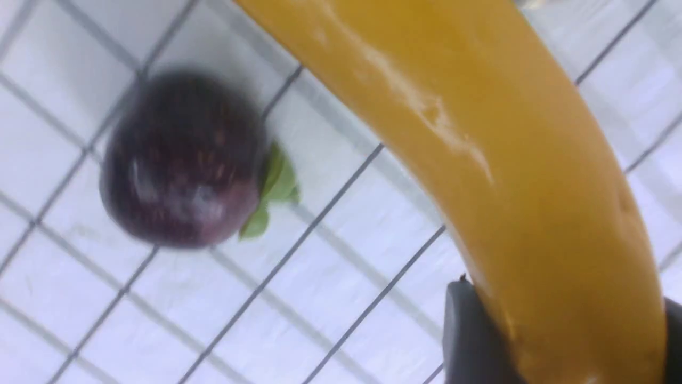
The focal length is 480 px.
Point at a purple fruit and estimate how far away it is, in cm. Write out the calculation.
Location: (183, 172)
Opposite edges: (108, 145), (263, 176)
Size in pixels = √((263 − 108)² + (176 − 145)²) = 158 px
True size ≈ 5.5 cm
Depth = focal length × true size ÷ size in pixels = 480 × 5.5 ÷ 158 = 16.7 cm
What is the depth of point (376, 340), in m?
0.24
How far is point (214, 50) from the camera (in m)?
0.21
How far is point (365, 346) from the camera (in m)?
0.24
